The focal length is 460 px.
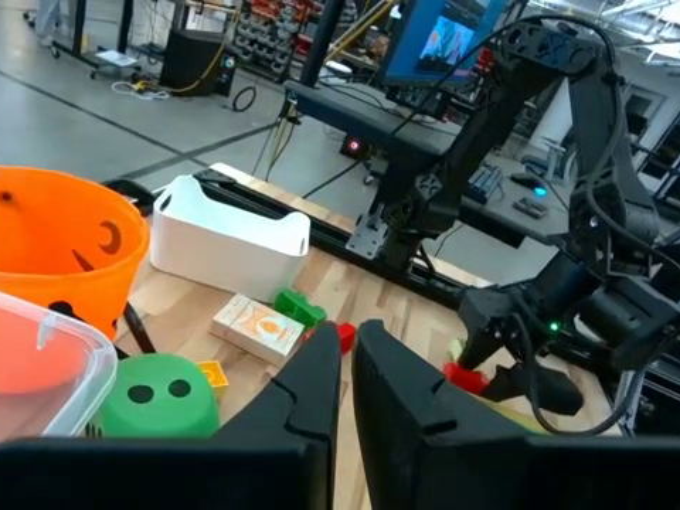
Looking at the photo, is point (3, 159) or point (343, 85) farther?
point (3, 159)

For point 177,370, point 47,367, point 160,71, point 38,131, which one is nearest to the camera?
point 47,367

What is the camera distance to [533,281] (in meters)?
0.531

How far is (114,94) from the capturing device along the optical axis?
3.928m

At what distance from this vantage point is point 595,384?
0.726m

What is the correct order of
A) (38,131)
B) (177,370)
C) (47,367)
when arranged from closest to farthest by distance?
1. (47,367)
2. (177,370)
3. (38,131)

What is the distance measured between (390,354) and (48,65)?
4999mm

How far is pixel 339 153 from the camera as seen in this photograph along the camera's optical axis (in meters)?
4.375

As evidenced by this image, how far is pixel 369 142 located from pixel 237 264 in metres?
0.745

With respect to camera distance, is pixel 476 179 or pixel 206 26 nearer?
pixel 476 179

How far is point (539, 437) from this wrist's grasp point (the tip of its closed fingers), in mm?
74

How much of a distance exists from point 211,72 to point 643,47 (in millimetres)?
4197

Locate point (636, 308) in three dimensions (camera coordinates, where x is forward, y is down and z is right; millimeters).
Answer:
(445, 49, 273)

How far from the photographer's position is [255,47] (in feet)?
16.300

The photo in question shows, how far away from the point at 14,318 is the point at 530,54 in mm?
571

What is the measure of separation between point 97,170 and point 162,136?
2.998 feet

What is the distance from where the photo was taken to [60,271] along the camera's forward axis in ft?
1.418

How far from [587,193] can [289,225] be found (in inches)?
14.24

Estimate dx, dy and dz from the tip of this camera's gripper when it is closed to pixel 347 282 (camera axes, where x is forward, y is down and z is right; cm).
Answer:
(60.8, 2.3, 1.0)

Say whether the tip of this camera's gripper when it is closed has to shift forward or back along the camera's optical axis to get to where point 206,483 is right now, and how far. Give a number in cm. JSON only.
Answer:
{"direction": "back", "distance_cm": 7.5}

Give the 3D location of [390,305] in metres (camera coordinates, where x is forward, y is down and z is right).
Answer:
(0.704, 0.076, 0.074)

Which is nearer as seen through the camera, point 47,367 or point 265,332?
point 47,367

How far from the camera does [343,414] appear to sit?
47.1 centimetres

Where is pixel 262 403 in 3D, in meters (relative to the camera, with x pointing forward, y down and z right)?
(0.066, 0.022, -0.011)

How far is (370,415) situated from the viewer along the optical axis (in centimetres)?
8.4

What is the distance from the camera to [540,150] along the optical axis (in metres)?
4.980

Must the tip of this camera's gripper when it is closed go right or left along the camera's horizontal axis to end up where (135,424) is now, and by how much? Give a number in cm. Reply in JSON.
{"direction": "left", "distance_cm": 13.2}
